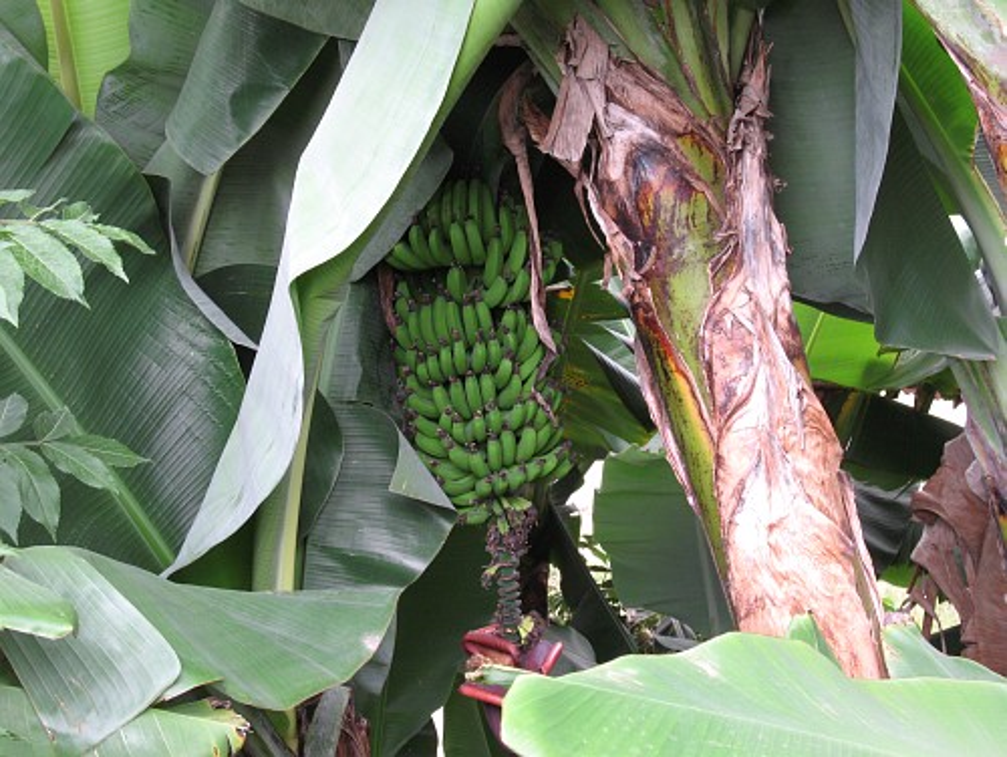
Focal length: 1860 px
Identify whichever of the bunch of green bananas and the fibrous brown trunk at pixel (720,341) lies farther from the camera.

I think the bunch of green bananas.

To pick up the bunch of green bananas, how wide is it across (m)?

I'd put it at 0.31 m.

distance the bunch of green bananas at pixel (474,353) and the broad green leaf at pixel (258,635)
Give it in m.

0.93 m or so.

